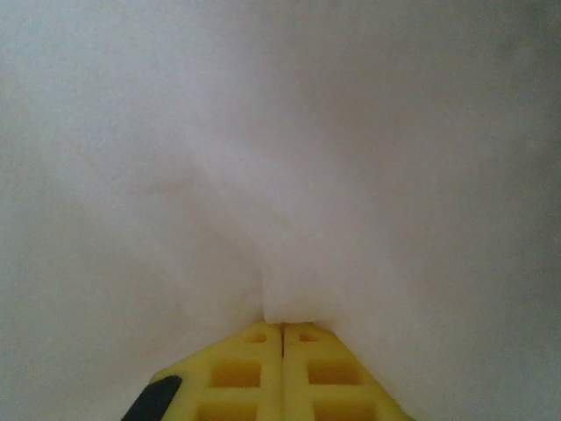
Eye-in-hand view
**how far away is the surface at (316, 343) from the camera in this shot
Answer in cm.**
The z-distance from the camera to the surface at (316, 343) is 7.7 cm.

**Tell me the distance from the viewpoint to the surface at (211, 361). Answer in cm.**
The camera sees the surface at (211, 361) at a depth of 6.9 cm.

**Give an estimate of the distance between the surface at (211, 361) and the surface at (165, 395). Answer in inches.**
Measured point to point, the surface at (211, 361) and the surface at (165, 395) are 0.5 in apart.

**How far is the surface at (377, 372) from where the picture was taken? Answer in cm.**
Relative to the camera, the surface at (377, 372) sits at a depth of 6.4 cm.

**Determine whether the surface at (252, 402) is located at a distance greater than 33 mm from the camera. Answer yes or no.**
Yes

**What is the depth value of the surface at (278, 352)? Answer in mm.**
The distance from the camera to the surface at (278, 352) is 73 mm.

